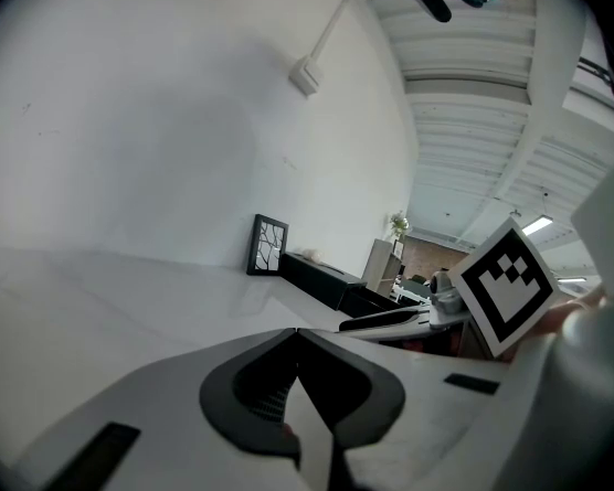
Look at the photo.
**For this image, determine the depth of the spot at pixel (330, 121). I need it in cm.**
Around 50.6 cm.

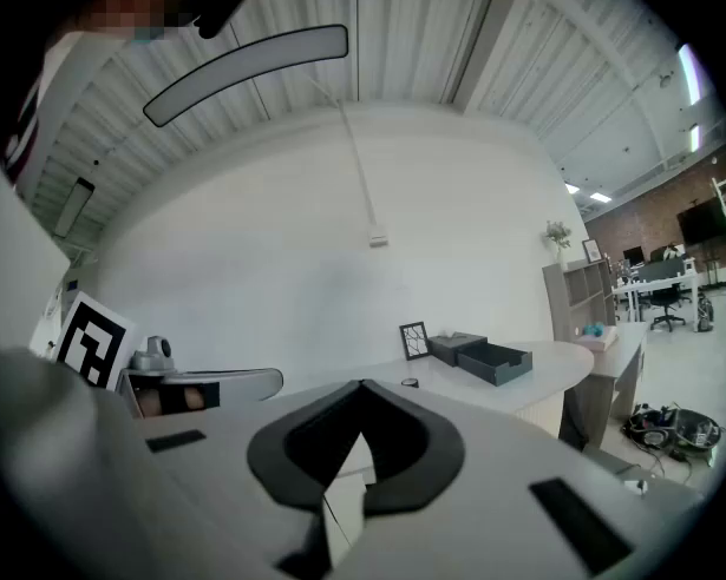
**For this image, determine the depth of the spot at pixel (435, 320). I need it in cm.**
Around 77.0 cm.

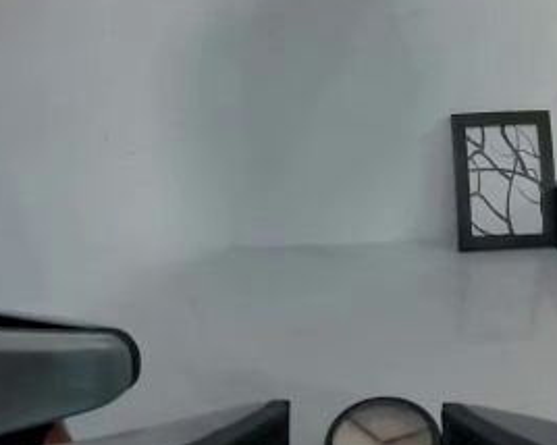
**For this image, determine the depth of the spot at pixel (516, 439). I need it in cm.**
Around 4.7 cm.

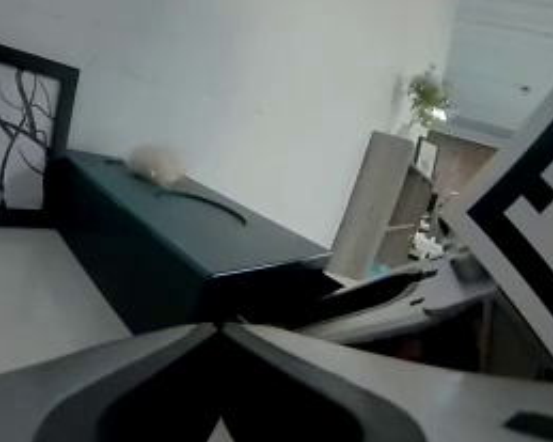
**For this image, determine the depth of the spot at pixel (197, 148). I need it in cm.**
Around 41.6 cm.

